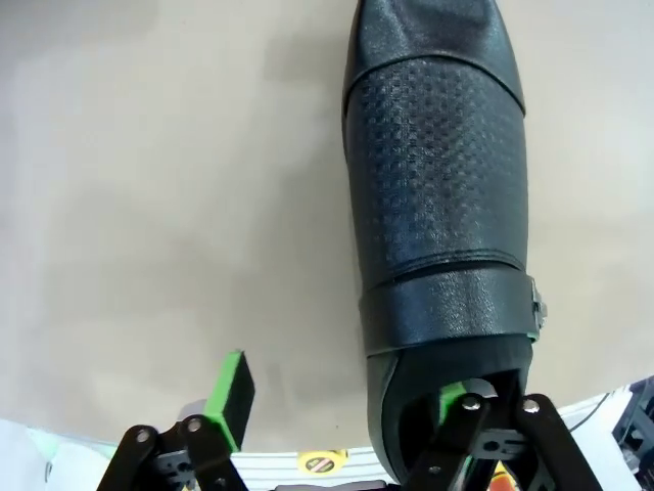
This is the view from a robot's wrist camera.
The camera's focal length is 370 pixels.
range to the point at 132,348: 8 in
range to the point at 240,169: 7 in
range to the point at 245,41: 6 in
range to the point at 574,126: 7 in
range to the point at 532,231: 8 in
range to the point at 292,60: 6 in
